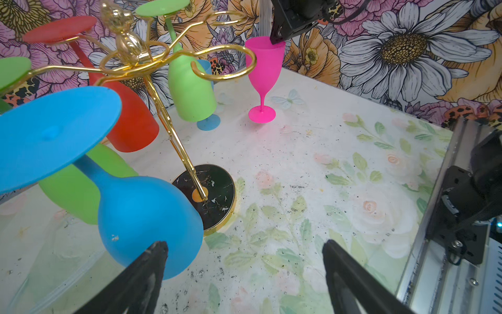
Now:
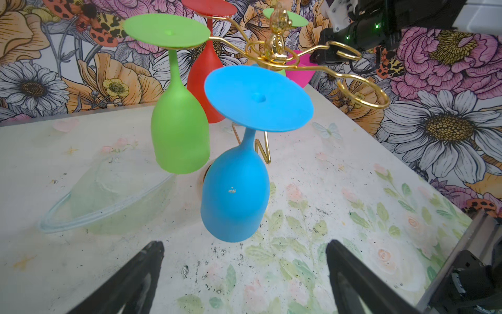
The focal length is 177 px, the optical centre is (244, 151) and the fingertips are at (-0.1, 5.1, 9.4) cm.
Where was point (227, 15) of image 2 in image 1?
[79, 32]
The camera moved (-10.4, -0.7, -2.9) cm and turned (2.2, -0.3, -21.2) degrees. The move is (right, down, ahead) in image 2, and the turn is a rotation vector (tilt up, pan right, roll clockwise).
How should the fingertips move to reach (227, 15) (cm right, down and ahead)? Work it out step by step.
Match in image 1: (79, 32)
Lens distortion: small
Without the rotation = (79, 32) rotated by (-2.2, 0.3, 21.2) degrees = (137, -7)
Disparity in x = 137 − 227 = -90 px
Pixels from centre = 137 − 244 = -107 px
Depth = (focal length × move right − pixels from centre × move ahead) ÷ disparity = (177 × (-10.4) − (-107) × (-2.9)) ÷ (-90) = (-1840.8 − 310.3) ÷ (-90) = -2151.1 ÷ (-90) = 23.9 cm
Right of the camera ≈ -2.4 cm
Down from the camera ≈ -17.2 cm
From the fingertips = (right, down, depth) − fingertips = (-2.4, -17.2, 23.9) − (-0.1, 5.1, 9.4) = (-2.3, -22.3, 14.5) cm
Between the fingers? no
